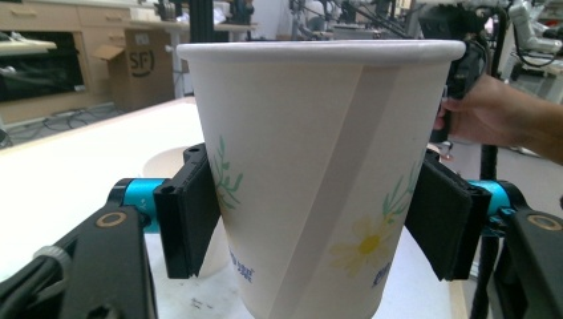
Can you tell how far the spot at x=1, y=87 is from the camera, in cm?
Approx. 197.6 cm.
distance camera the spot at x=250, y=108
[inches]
Approx. 2.4 in.
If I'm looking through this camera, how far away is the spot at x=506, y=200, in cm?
Approx. 7.4 cm.
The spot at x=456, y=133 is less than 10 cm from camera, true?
No.
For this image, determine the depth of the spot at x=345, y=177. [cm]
Approx. 6.3 cm.
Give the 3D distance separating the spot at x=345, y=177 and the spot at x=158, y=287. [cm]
Approx. 19.4 cm.
